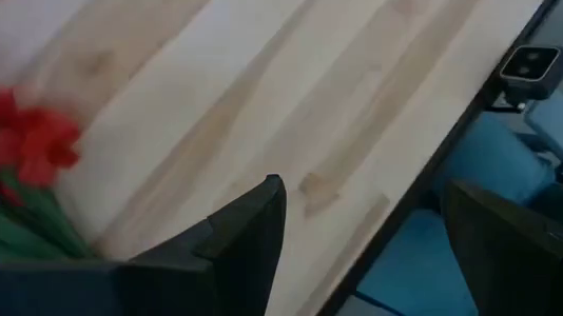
Question: Measured only along the gripper's pointing direction, how far away from the fingertips is the red sprig at (24, 145)? Answer in a sentence.
Answer: Moving straight along its axis, the tool tip reaches the level of the red sprig at (24, 145) after 6.4 cm.

Question: how far left-right is the red sprig at (24, 145) relative to the hand
Answer in a sentence.
Answer: The side offset from the fingertips to the red sprig at (24, 145) works out to 17.0 cm left.

